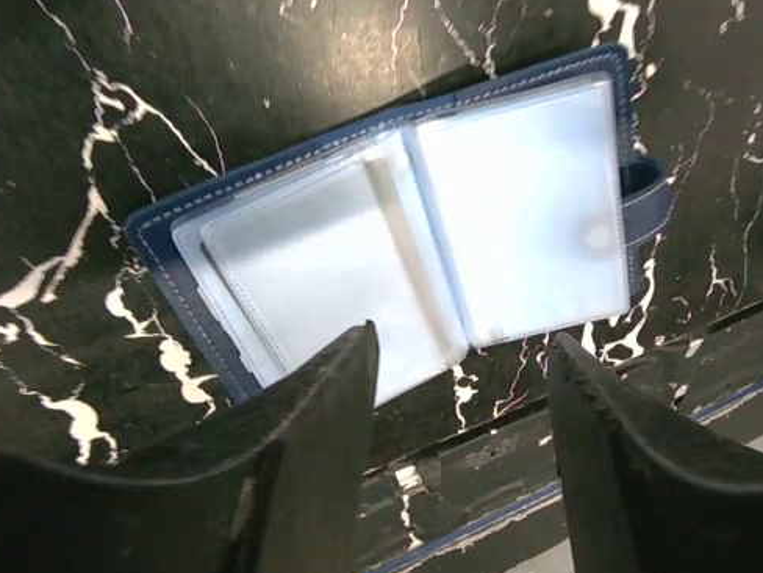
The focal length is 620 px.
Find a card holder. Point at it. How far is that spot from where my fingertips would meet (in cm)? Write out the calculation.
Where the fingertips would meet: pixel (459, 341), depth ≈ 14.9 cm
Card holder: pixel (483, 215), depth ≈ 20.3 cm
Ahead = object depth - fingertip depth = 20.3 - 14.9 = 5.4 cm
Right of the fingertips ≈ 0.7 cm
Down from the fingertips ≈ -3.5 cm
Distance = sqrt(ahead^2 + right^2 + down^2) = sqrt(5.4^2 + 0.7^2 + (-3.5)^2) = 6.5 cm
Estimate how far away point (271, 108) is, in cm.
17.0
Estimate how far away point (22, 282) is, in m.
0.163
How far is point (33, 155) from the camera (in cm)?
15.0
